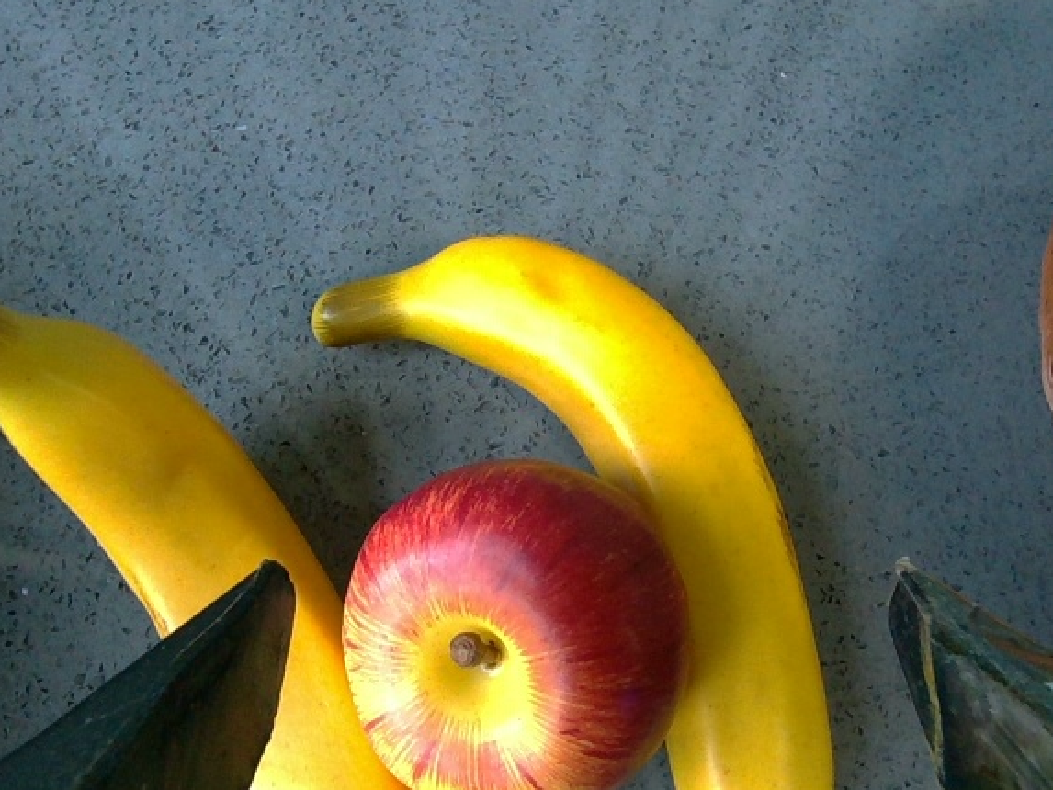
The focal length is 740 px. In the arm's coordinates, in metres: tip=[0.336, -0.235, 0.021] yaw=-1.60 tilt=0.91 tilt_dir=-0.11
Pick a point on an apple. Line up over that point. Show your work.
Apple: pixel (515, 634)
Where the gripper would land: (549, 615)
Error right in the image ≈ -0.005 m
Error up in the image ≈ -0.002 m
Image right, in the arm's axes = (cos(yaw), sin(yaw)) = (cos(-1.60), sin(-1.60)) = (-0.029, -1.000)
Image up, in the arm's axes = (-sin(yaw), cos(yaw)) = (1.000, -0.029)
Move = error right × image right + error up × image up = -0.005 × (-0.029, -1.000) + (-0.002) × (1.000, -0.029) = (-0.002, 0.005) m
Goal = tip + move = (0.336, -0.235) + (-0.002, 0.005) = (0.334, -0.230) m
Distance to move = √((-0.002)² + 0.005²) = 0.005 m
Lined up before the move (within 0.02 m)? 0.005 < 0.02, so yes
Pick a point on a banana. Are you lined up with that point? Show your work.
Banana: pixel (173, 498)
Where the gripper would land: (549, 615)
Error right in the image ≈ -0.079 m
Error up in the image ≈ 0.028 m
Image right, in the arm's axes = (cos(yaw), sin(yaw)) = (cos(-1.60), sin(-1.60)) = (-0.029, -1.000)
Image up, in the arm's axes = (-sin(yaw), cos(yaw)) = (1.000, -0.029)
Move = error right × image right + error up × image up = -0.079 × (-0.029, -1.000) + 0.028 × (1.000, -0.029) = (0.030, 0.078) m
Goal = tip + move = (0.336, -0.235) + (0.030, 0.078) = (0.366, -0.157) m
Distance to move = √(0.030² + 0.078²) = 0.084 m
Lined up (within 0.02 m)? 0.084 ≥ 0.02, so no
